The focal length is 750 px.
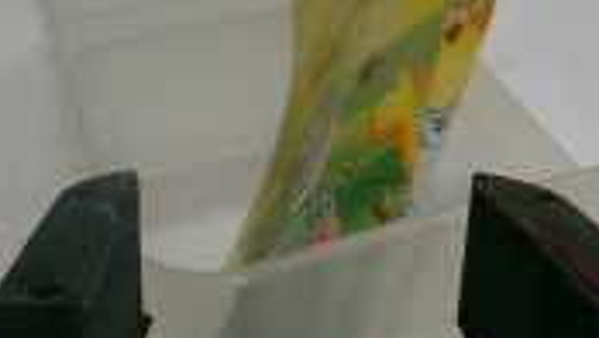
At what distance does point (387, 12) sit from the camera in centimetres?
18.3

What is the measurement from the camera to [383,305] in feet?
0.56

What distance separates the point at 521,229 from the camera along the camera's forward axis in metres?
0.09

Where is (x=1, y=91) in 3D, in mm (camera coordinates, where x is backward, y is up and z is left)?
(-308, 33, 127)

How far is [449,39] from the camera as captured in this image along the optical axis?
0.689 ft

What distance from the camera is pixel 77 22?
0.791ft

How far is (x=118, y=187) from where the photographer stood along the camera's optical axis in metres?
0.10

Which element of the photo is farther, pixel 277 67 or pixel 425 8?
pixel 277 67

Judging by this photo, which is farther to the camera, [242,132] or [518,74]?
[518,74]

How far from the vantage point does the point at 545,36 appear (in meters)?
0.37

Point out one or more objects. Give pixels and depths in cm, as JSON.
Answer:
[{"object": "pouch", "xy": [383, 18], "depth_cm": 18.3}]

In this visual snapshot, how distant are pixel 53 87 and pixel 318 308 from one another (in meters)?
0.20

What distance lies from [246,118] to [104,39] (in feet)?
0.21

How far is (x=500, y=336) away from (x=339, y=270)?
0.191 ft

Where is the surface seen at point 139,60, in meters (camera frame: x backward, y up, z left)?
(-0.255, 0.037, 0.056)

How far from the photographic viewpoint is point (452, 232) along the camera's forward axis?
0.517ft

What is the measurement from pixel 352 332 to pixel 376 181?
0.05 m

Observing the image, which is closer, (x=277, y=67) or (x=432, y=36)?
(x=432, y=36)
